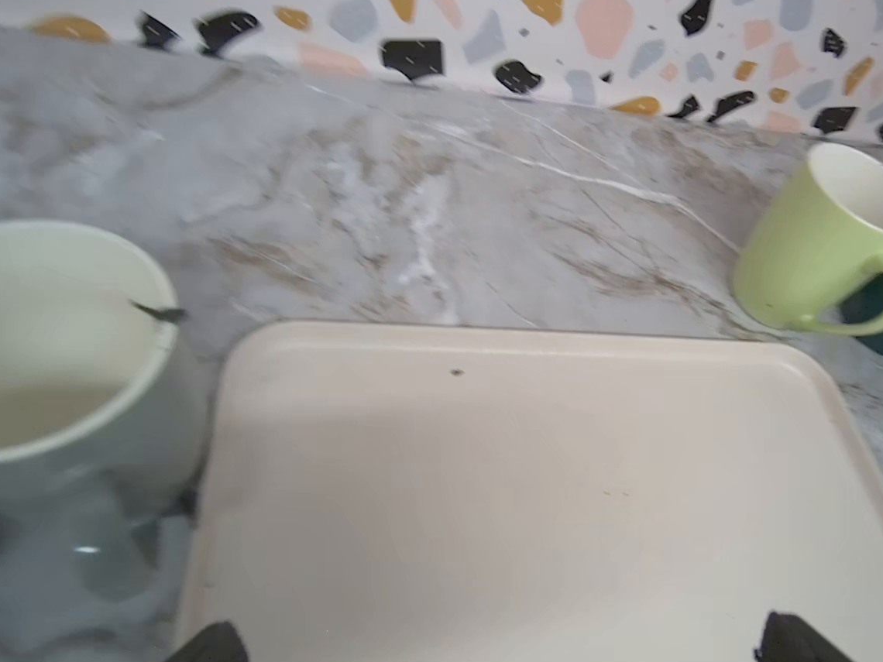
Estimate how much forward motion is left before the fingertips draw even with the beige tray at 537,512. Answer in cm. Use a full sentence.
Along where the gripper points, the separation between its tips and the beige tray at 537,512 is 14.1cm.
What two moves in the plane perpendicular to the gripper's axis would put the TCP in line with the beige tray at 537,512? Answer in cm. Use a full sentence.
To line the gripper up with the beige tray at 537,512 in its own frame, it should move 1.6cm to the right and 10.0cm down.
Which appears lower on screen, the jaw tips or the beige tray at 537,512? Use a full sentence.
The jaw tips are lower in the 2D image.
